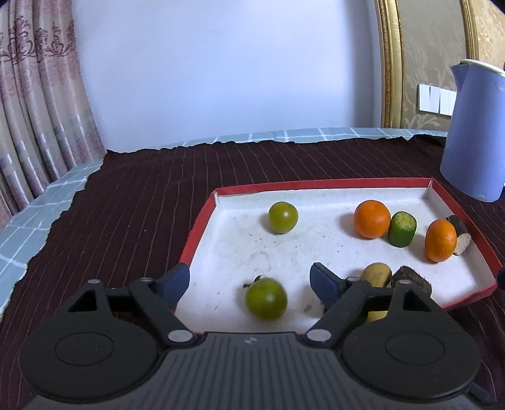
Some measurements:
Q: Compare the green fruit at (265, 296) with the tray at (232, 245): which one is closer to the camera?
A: the green fruit
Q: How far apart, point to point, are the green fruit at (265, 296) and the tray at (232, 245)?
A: around 107 mm
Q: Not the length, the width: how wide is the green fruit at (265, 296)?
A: around 31 mm
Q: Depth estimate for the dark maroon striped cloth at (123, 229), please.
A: around 307 mm
